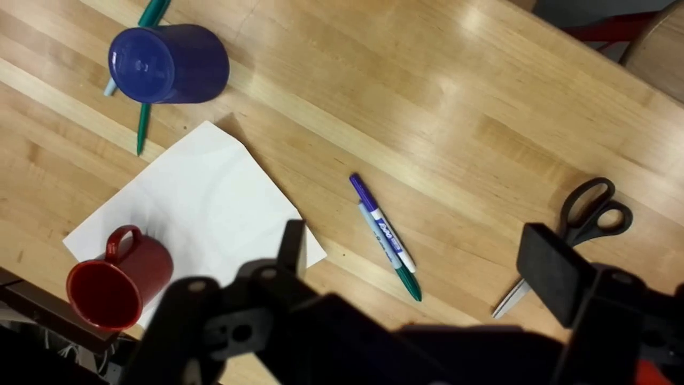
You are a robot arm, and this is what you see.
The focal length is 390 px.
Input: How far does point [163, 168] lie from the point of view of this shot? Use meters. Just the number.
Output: 0.467
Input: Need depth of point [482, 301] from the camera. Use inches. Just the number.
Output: 18.5
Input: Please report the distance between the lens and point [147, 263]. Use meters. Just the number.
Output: 0.462
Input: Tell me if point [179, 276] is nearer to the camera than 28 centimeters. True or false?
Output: False
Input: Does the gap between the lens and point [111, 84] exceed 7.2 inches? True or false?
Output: True
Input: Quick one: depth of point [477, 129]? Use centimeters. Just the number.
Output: 40.9
